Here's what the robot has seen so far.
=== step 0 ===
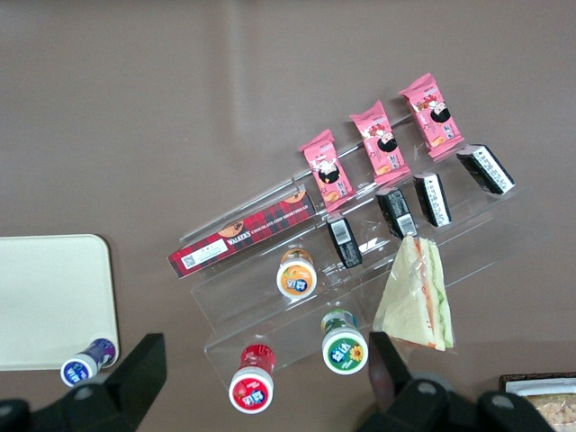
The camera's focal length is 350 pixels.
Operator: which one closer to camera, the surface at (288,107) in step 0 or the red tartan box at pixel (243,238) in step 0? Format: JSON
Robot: {"value": "red tartan box at pixel (243,238) in step 0"}
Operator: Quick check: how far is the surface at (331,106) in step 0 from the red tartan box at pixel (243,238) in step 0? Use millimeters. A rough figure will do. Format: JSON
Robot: {"value_mm": 279}
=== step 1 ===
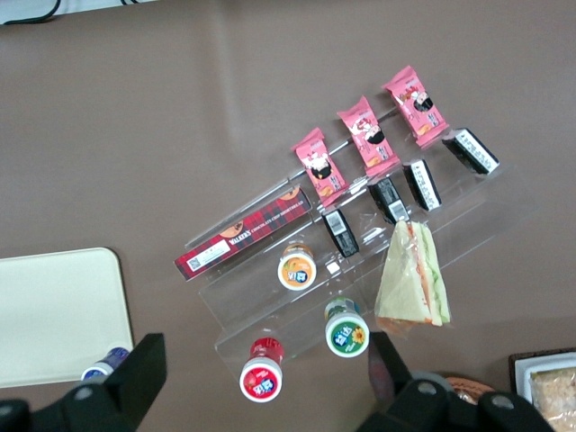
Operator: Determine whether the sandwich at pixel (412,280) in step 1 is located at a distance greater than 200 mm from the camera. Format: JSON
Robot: {"value": true}
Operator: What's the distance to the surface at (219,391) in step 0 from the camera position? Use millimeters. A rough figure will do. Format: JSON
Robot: {"value_mm": 683}
